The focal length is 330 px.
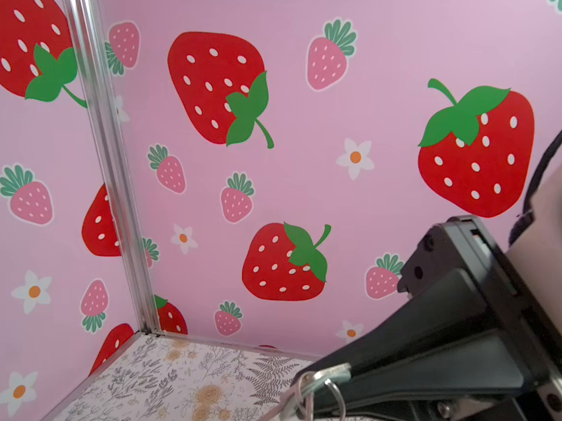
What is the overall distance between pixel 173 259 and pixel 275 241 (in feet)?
0.809

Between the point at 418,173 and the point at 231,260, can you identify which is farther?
the point at 231,260

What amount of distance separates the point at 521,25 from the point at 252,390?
66.6cm

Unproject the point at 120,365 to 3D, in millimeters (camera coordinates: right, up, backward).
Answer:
(-316, -291, -662)

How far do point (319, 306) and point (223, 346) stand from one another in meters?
0.221

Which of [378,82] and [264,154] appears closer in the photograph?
[378,82]

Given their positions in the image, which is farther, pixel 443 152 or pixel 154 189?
pixel 154 189

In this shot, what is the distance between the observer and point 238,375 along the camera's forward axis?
61.3 centimetres

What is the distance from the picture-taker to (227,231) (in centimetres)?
68.7

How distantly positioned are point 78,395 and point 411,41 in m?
0.776

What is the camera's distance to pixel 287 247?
2.146ft

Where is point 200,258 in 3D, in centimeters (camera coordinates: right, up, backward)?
(-17.1, -10.2, -72.6)

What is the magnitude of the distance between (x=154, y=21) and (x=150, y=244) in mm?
398

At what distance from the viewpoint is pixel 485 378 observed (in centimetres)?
10.8

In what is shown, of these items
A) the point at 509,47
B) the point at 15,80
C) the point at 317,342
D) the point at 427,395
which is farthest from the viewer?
the point at 317,342

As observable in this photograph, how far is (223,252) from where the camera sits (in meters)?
0.704

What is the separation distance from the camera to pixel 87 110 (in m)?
0.673

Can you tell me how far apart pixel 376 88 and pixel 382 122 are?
49 mm

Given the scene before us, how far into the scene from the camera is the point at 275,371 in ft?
2.025

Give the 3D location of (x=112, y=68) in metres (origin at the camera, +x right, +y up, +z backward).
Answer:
(-0.302, 0.237, -0.668)

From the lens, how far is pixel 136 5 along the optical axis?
620 millimetres

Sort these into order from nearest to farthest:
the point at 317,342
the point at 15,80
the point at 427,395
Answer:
the point at 427,395
the point at 15,80
the point at 317,342

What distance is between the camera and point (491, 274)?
13.2 cm
